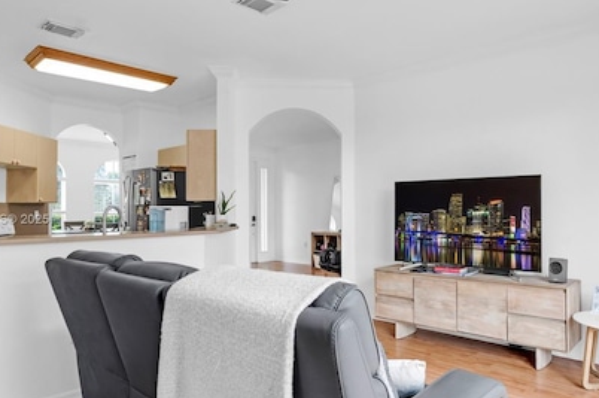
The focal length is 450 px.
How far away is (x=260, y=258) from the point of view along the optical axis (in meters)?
8.83

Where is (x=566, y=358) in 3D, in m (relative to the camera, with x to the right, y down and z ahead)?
(2.18, 1.30, 3.43)

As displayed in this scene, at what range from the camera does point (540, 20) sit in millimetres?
3369

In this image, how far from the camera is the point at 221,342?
4.07 ft

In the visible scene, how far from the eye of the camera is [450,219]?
395 centimetres

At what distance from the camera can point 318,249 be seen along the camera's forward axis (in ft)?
26.5

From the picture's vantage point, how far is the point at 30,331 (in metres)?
2.77

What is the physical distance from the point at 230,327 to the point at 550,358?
3.21 m

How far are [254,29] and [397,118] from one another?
1727 mm

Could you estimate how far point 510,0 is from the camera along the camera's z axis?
310 centimetres

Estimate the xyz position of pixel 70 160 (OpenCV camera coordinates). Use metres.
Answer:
(-4.47, -0.74, 9.30)

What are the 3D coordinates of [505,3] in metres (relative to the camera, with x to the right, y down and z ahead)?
(1.47, -1.38, 3.15)

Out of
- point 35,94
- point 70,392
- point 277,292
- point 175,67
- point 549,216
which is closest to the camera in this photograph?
point 277,292

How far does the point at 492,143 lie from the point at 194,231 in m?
2.67

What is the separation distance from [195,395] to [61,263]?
47.0 inches

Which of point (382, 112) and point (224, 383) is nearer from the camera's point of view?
point (224, 383)

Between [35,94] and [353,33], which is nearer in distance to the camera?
[353,33]

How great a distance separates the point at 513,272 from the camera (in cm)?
359

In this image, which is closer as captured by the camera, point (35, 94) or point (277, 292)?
point (277, 292)

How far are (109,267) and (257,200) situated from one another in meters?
7.00

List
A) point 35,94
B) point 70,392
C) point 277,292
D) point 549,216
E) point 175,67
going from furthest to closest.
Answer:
point 35,94 → point 175,67 → point 549,216 → point 70,392 → point 277,292

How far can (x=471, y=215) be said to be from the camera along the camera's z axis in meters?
3.81

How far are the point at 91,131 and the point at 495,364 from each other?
8.02 m
